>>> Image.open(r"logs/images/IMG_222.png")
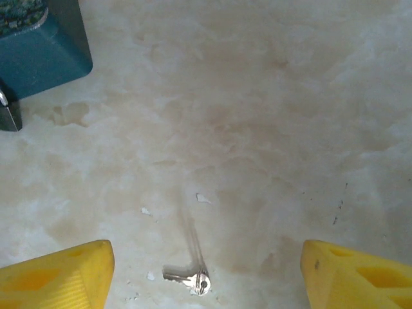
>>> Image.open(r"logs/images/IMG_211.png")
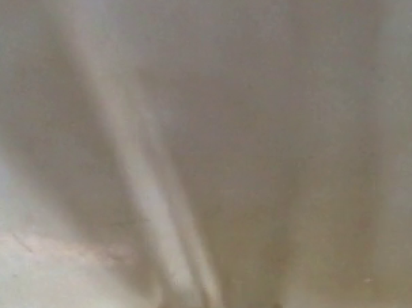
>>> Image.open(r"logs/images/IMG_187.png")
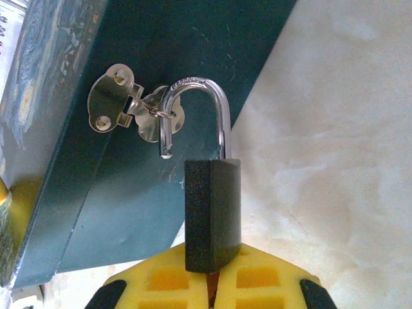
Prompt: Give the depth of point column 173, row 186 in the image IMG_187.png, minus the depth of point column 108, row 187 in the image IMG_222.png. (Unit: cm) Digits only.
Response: -11.8

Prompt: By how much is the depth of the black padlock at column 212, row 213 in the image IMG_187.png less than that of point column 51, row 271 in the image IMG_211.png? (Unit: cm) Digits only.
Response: 3.6

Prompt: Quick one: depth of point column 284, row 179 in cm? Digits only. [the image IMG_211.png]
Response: 8.6

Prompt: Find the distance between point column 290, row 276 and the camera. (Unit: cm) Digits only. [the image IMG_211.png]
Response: 9.0

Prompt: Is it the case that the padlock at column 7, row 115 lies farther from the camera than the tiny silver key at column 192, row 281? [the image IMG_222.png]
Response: yes

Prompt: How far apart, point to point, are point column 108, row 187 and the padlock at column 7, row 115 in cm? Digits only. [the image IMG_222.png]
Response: 12.1

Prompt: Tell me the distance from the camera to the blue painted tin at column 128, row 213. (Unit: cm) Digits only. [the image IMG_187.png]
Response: 10.8

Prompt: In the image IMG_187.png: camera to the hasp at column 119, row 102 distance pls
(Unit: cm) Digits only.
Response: 7.8

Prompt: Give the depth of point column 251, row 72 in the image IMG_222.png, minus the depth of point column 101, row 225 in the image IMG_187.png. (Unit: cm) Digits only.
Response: 15.0

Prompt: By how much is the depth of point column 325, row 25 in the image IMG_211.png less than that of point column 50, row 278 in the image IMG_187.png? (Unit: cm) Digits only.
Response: 2.2

